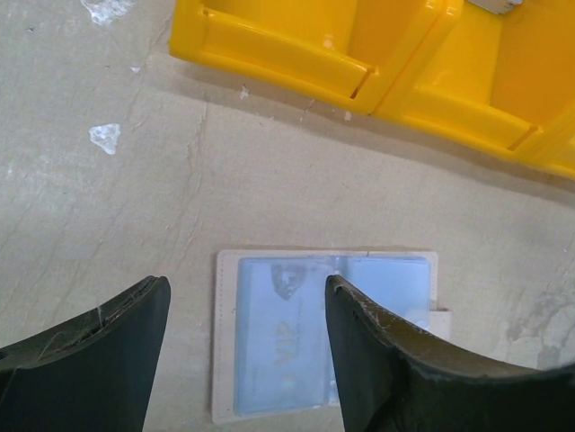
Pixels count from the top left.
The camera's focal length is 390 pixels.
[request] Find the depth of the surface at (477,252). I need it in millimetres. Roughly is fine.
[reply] approx. 297 millimetres
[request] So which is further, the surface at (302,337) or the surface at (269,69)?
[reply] the surface at (302,337)
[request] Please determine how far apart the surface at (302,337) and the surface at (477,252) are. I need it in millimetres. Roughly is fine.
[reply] approx. 151 millimetres
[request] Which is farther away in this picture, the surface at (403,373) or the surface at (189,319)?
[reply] the surface at (189,319)
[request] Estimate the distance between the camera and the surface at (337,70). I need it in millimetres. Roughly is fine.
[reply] approx. 209 millimetres
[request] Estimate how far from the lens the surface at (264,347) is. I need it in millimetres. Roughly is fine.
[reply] approx. 239 millimetres
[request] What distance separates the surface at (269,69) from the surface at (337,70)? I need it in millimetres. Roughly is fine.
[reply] approx. 36 millimetres
